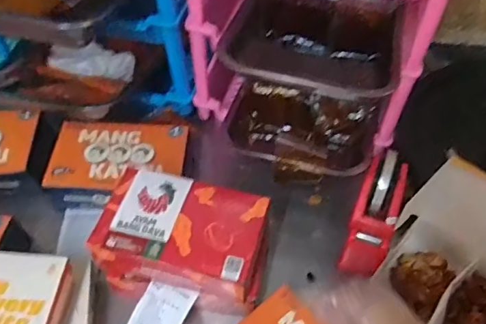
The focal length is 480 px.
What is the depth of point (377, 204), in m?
0.600
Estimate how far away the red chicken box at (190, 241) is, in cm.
55.3
